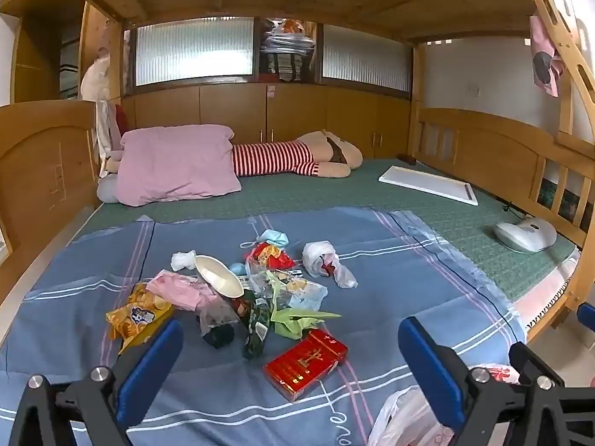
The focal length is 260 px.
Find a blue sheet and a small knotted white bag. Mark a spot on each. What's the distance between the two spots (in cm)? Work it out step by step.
Blue sheet: at (407, 279), depth ≈ 51.4 cm
Small knotted white bag: at (323, 259), depth ≈ 50.0 cm
Difference in the image plane ≈ 19.0 cm
Depth difference = 51.4 − 50.0 = 1.4 cm
Total distance = √(difference in the image plane² + depth difference²) = √(19.0² + 1.4²) = 19.1 cm
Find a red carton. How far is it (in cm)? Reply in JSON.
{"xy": [307, 364], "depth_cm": 31.6}
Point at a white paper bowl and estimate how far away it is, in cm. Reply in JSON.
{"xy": [219, 277], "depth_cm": 39.8}
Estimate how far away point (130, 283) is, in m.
0.473
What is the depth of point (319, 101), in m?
1.446
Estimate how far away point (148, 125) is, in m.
1.232
